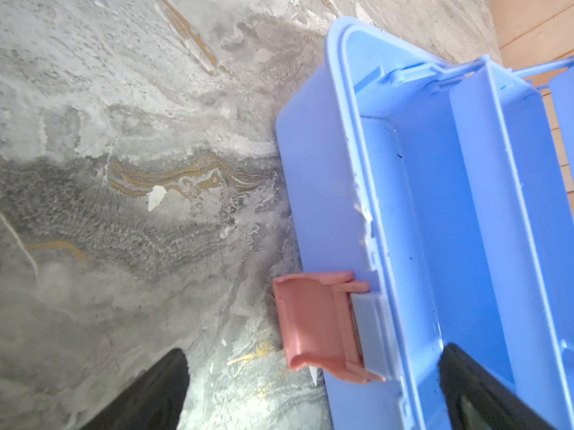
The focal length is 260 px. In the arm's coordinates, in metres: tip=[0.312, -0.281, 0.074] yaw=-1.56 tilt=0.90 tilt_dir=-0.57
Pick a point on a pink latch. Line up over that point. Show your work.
Pink latch: pixel (311, 322)
Where the gripper would land: (245, 334)
Error right in the picture ≈ 0.024 m
Error up in the picture ≈ 0.008 m
Picture right, in the arm's axes = (cos(yaw), sin(yaw)) = (cos(-1.56), sin(-1.56)) = (0.011, -1.000)
Picture up, in the arm's axes = (-sin(yaw), cos(yaw)) = (1.000, 0.011)
Move = error right × picture right + error up × picture up = 0.024 × (0.011, -1.000) + 0.008 × (1.000, 0.011) = (0.008, -0.024) m
New position = tip + move = (0.312, -0.281) + (0.008, -0.024) = (0.320, -0.305) m
Distance to move = √(0.008² + (-0.024)²) = 0.025 m
Lined up to begin with (within 0.02 m)? 0.025 ≥ 0.02, so no
